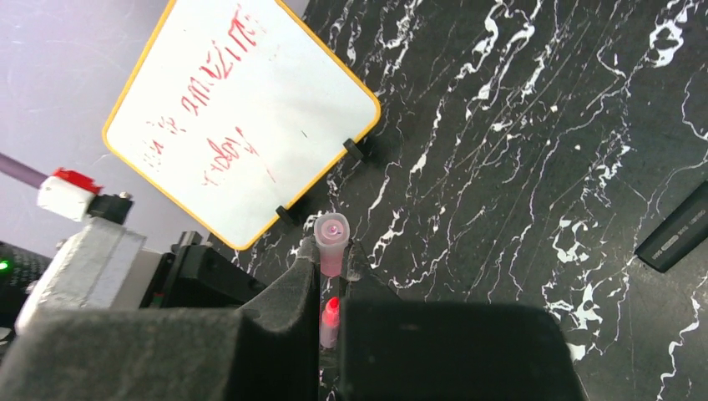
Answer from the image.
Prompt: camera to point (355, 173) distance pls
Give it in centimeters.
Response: about 51.1 cm

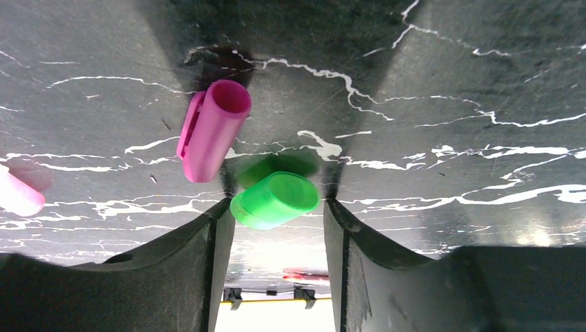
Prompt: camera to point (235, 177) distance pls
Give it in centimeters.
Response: about 12.5 cm

